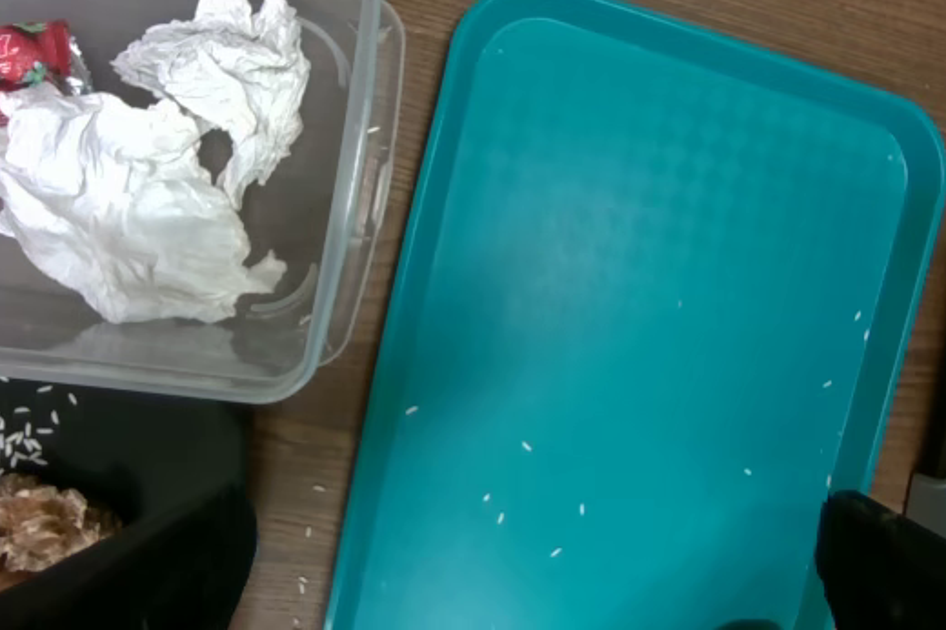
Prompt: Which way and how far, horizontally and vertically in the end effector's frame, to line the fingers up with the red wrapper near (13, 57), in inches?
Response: left by 8.6 in and up by 2.2 in

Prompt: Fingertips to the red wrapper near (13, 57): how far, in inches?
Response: 11.7 in

